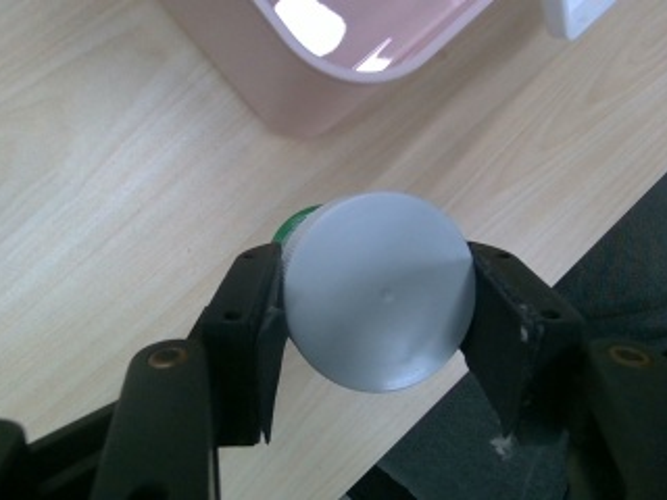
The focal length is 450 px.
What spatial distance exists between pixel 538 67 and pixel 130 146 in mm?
231

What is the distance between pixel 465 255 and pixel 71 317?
204 mm

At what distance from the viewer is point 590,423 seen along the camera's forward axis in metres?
0.065

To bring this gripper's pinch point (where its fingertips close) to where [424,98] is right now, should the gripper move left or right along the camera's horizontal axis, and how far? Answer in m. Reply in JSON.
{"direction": "right", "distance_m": 0.042}

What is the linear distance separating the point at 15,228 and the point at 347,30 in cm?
19.0

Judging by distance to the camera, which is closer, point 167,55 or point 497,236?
point 167,55

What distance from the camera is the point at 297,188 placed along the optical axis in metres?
0.238

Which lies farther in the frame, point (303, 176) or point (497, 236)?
point (497, 236)

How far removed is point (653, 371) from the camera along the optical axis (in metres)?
0.063

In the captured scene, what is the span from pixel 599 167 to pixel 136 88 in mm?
268

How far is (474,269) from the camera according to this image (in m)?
0.092

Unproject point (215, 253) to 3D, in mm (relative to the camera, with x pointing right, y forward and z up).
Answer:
(-61, 232, -2)

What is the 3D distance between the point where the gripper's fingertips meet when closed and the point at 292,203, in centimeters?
13.3

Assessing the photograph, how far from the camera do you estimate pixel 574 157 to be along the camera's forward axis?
0.275 meters

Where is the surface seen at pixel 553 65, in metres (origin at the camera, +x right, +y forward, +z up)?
(0.130, 0.267, 0.109)

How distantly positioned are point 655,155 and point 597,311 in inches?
6.04

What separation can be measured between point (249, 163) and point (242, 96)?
3.3 cm

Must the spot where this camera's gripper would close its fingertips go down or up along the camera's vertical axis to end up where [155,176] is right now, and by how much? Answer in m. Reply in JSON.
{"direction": "up", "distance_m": 0.044}

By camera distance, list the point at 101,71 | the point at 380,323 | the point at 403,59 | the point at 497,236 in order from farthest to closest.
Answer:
the point at 497,236 → the point at 403,59 → the point at 101,71 → the point at 380,323

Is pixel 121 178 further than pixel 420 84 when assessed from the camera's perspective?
No

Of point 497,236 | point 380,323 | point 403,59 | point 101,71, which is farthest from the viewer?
point 497,236

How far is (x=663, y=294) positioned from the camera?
1.213 ft

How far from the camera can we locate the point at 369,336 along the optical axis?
0.278ft

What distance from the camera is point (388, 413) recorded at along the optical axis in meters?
0.265

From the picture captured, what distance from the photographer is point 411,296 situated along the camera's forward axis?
0.285 feet

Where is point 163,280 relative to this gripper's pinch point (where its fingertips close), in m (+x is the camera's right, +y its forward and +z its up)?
(-0.095, 0.114, -0.008)

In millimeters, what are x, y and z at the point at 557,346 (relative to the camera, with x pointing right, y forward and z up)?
(35, 70, -15)
